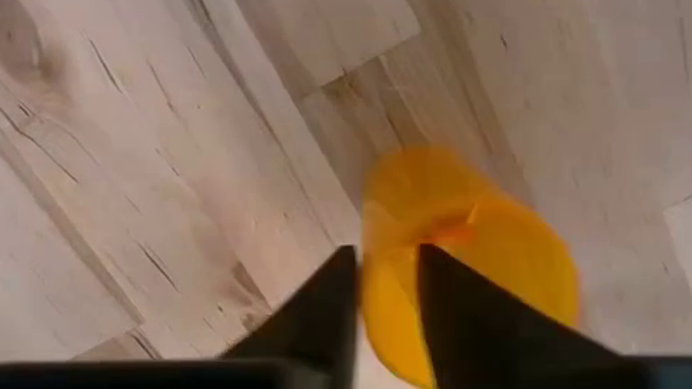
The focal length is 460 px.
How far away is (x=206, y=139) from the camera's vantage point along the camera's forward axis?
0.147 metres

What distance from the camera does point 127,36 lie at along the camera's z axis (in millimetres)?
137

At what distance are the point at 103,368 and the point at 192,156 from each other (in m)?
0.120

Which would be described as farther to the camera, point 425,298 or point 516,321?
point 425,298

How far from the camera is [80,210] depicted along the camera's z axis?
0.512ft

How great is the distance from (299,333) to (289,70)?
9.4 cm

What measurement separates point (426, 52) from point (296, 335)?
0.325ft

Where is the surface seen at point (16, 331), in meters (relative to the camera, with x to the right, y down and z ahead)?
(-0.122, 0.050, 0.173)

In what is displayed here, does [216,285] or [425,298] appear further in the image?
[216,285]

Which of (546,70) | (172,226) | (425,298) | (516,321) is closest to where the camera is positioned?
(516,321)

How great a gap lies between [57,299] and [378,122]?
13.1 centimetres

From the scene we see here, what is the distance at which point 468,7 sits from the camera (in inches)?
5.18

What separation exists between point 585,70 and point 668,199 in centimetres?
5.2

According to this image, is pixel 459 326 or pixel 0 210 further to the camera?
pixel 0 210

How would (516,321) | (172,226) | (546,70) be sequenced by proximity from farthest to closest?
(172,226), (546,70), (516,321)

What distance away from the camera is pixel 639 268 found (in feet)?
0.513

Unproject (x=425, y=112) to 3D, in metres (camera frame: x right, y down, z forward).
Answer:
(0.024, -0.025, 0.142)

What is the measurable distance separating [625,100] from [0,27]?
7.46 inches

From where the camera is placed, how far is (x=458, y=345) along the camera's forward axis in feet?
0.251

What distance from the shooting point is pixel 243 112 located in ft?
0.472

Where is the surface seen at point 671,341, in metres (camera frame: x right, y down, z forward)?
(0.116, 0.052, 0.165)

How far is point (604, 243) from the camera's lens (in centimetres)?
15.4

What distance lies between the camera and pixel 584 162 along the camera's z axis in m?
0.145
